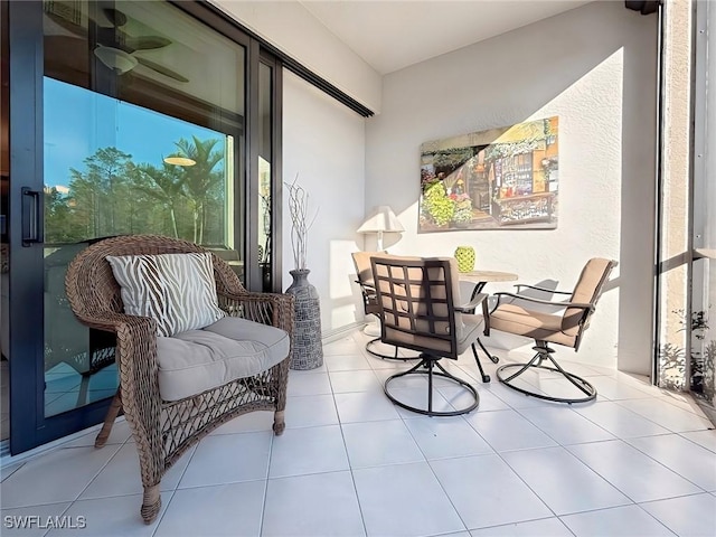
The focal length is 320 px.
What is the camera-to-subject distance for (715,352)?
191 cm

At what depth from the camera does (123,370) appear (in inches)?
42.8

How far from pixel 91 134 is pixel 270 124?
126 cm

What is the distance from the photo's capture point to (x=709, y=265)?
77.8 inches

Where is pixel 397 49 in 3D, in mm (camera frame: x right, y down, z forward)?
(409, -2251, 3281)

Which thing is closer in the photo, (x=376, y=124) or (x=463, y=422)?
(x=463, y=422)

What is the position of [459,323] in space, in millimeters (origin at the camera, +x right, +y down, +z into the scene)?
(570, 312, 1795)

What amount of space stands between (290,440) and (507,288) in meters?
2.35

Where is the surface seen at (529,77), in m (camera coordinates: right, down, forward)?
(1.54, -1.71, 2.86)

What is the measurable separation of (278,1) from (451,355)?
2783mm

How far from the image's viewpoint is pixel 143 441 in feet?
3.66

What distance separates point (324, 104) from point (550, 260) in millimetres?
2636

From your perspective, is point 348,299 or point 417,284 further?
point 348,299

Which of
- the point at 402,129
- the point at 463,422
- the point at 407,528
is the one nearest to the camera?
the point at 407,528

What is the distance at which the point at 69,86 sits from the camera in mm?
1562

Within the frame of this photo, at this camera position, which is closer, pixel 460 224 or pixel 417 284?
pixel 417 284

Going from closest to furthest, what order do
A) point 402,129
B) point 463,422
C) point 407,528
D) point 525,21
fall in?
1. point 407,528
2. point 463,422
3. point 525,21
4. point 402,129

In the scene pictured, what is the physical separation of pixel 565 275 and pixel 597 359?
0.72 metres

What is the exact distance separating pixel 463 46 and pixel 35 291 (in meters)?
3.86

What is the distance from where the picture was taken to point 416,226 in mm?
3557

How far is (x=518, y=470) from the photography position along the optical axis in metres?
1.40

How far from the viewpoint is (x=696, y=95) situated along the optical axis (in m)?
2.05

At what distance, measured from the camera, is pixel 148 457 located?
3.68ft
